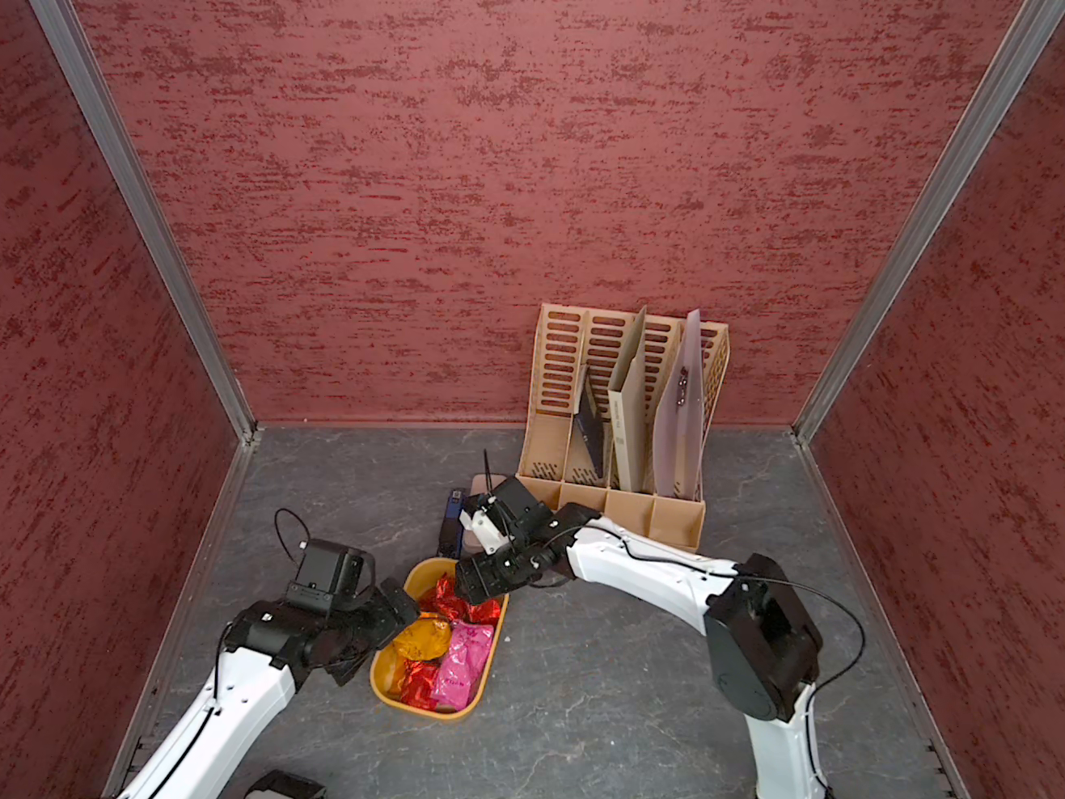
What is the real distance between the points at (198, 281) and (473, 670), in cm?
80.0
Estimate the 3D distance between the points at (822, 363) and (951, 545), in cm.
43.4
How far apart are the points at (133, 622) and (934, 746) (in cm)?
122.2
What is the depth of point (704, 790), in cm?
80.2
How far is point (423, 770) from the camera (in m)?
0.813
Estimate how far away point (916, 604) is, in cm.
94.8
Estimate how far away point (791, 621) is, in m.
0.538
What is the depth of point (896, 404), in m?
1.003
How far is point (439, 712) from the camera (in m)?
0.807
